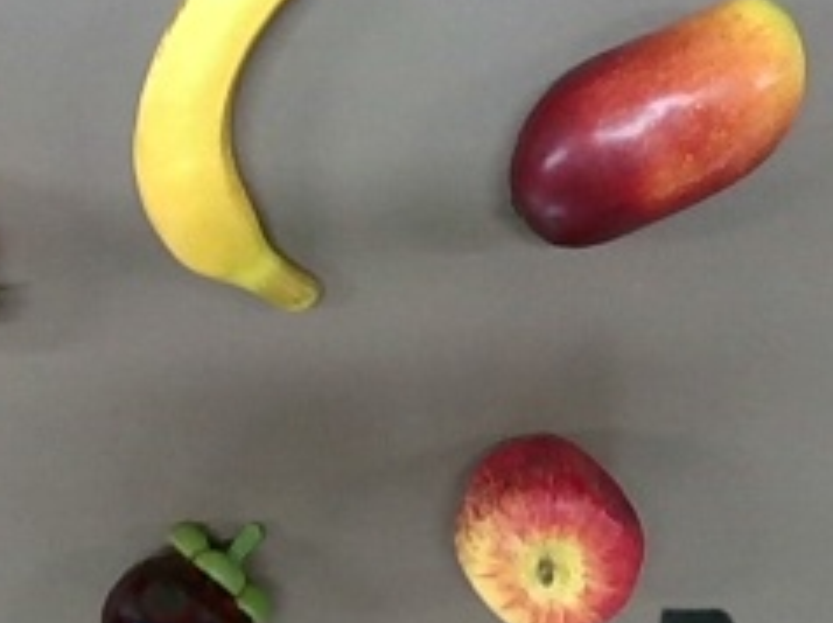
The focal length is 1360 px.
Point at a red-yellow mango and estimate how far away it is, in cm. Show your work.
Position in the image: (656, 120)
Edges: (509, 189), (805, 62)
Size in the image = √((805 - 509)² + (189 - 62)²) = 322 px
Real size ≈ 11.6 cm
Distance = focal length · real size / size in the image = 1360 · 11.6 / 322 = 49.0 cm
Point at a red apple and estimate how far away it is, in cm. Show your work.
Position in the image: (551, 540)
Edges: (477, 468), (621, 612)
Size in the image = √((621 - 477)² + (612 - 468)²) = 204 px
Real size ≈ 7.4 cm
Distance = focal length · real size / size in the image = 1360 · 7.4 / 204 = 49.3 cm
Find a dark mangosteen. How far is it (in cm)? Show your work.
Position in the image: (176, 617)
Edges: (103, 610), (267, 610)
Size in the image = 267 - 103 = 164 px
Real size ≈ 6.5 cm
Distance = focal length · real size / size in the image = 1360 · 6.5 / 164 = 53.9 cm
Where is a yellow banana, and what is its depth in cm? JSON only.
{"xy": [201, 64], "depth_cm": 50.8}
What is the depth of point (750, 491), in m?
0.558
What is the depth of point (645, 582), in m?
0.567
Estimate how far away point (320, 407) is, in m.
0.559
